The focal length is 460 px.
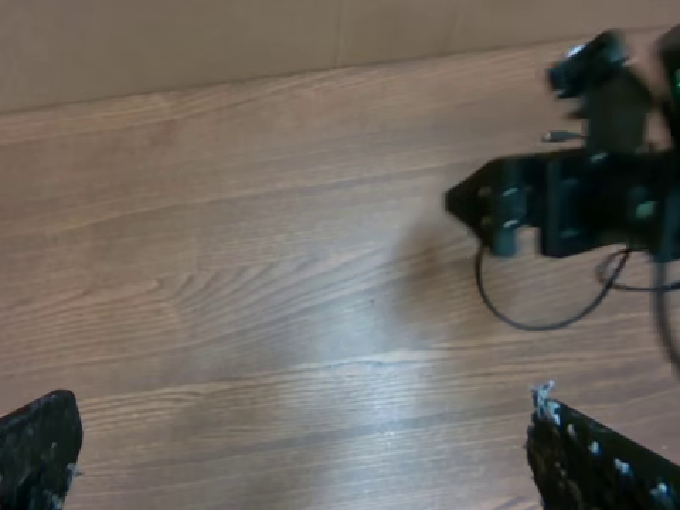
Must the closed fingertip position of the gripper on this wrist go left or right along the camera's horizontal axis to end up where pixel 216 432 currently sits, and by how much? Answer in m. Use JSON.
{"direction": "left", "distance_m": 0.125}

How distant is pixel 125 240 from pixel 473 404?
43.9 centimetres

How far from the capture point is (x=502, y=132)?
605 mm

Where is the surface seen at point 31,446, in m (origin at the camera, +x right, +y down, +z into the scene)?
(-0.053, 0.033, 0.076)

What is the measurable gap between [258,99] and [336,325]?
31.1 centimetres

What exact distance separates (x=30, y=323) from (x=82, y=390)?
101mm

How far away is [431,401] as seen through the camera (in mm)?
503

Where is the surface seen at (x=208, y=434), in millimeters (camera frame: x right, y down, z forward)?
(-139, 190, 479)

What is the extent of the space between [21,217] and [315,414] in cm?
42.3

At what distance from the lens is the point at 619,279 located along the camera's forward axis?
0.556 m

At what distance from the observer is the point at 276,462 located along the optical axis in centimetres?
47.6

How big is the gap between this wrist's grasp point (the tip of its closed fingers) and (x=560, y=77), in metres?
0.297

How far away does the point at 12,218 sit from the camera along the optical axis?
53.3 cm

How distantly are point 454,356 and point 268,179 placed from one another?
302 millimetres

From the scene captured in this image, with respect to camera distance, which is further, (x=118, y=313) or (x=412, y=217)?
(x=412, y=217)

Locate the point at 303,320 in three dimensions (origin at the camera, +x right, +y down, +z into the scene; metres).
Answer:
(-0.042, 0.074, 0.520)

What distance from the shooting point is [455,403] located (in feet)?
1.656

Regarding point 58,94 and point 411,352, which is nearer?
point 411,352

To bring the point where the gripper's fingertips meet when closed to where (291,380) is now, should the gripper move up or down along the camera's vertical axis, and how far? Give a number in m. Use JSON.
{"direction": "down", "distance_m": 0.103}

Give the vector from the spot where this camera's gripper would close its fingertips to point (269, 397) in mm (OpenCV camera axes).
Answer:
(-69, 120, 399)

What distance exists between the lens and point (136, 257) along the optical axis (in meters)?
0.529

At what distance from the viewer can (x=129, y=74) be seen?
0.556 m

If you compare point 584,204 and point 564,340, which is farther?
point 564,340

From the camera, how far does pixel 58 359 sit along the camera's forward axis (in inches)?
19.29

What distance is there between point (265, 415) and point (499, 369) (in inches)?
10.26

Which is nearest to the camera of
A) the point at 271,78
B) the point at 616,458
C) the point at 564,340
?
the point at 616,458

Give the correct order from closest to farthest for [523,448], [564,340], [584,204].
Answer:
[584,204] < [523,448] < [564,340]
